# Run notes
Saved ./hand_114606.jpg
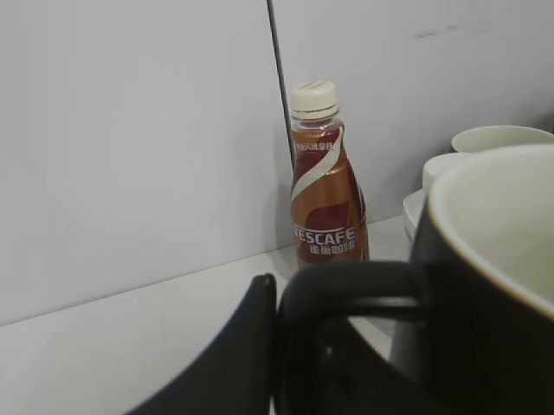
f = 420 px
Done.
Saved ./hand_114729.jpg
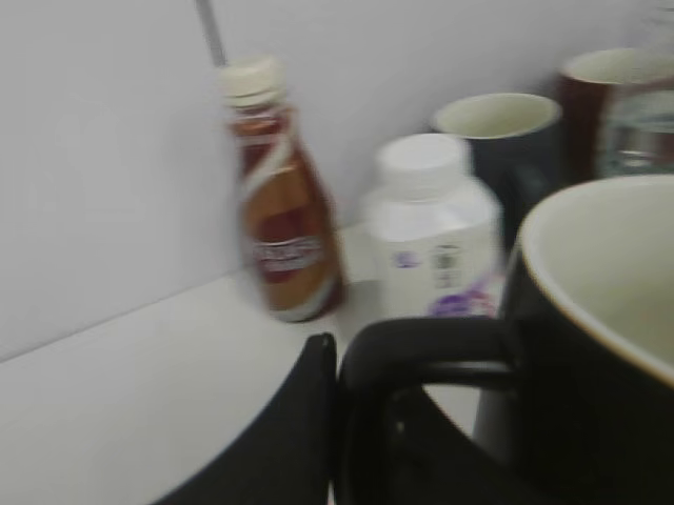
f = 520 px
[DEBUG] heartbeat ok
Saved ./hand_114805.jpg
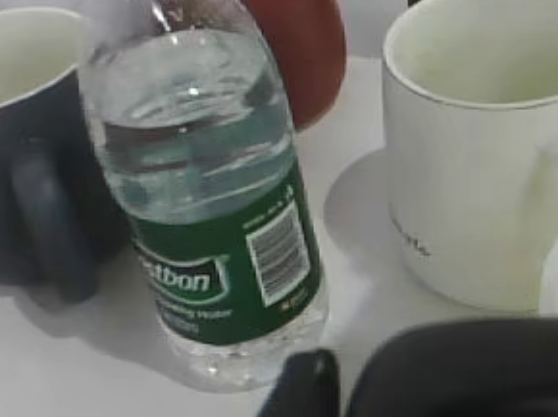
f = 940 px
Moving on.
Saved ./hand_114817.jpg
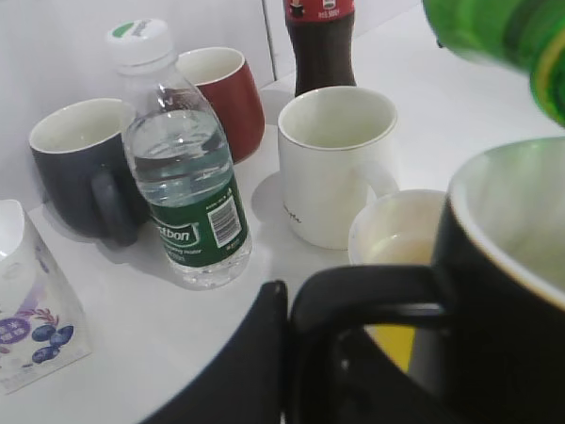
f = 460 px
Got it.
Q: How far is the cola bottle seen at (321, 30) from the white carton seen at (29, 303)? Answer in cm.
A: 28.9 centimeters
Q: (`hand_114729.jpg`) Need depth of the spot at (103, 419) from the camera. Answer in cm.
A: 30.1 centimeters
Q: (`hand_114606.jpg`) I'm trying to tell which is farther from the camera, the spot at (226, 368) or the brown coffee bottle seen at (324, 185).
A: the brown coffee bottle seen at (324, 185)
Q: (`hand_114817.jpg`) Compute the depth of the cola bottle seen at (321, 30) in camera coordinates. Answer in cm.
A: 37.9 centimeters
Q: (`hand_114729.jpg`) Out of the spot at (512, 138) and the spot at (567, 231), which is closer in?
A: the spot at (567, 231)
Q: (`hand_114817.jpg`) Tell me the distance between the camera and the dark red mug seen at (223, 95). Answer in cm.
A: 38.7 centimeters
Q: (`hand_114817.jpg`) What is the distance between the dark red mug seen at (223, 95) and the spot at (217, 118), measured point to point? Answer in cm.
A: 12.4 centimeters
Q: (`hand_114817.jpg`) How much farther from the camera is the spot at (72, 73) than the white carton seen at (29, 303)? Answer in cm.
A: 14.3 centimeters
